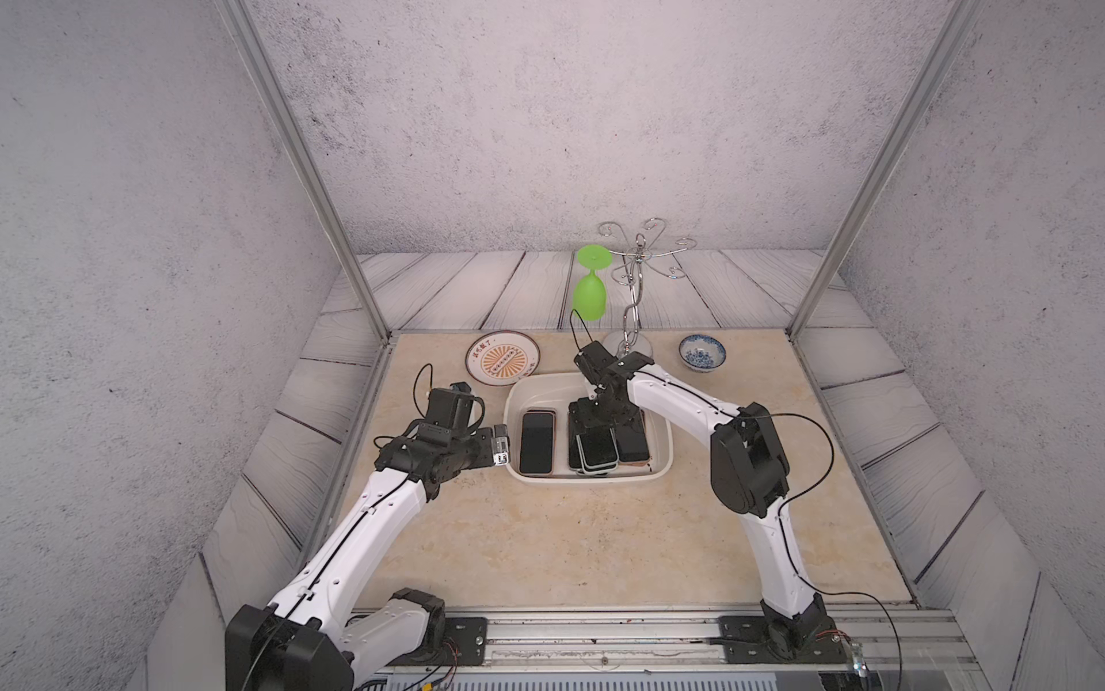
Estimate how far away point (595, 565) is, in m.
0.83
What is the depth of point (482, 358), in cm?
117.3
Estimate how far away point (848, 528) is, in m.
0.88
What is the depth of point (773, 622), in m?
0.67
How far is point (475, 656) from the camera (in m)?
0.73
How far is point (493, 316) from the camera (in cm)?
124.0
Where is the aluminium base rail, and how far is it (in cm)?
(639, 641), 76.1 cm
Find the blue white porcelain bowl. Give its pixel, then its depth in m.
(701, 353), 1.168 m
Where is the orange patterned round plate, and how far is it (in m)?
(500, 358), 1.176 m
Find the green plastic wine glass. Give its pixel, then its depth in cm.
(589, 303), 99.7 cm
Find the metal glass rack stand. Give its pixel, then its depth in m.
(625, 339), 1.160 m
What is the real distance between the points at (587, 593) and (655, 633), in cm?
13.3
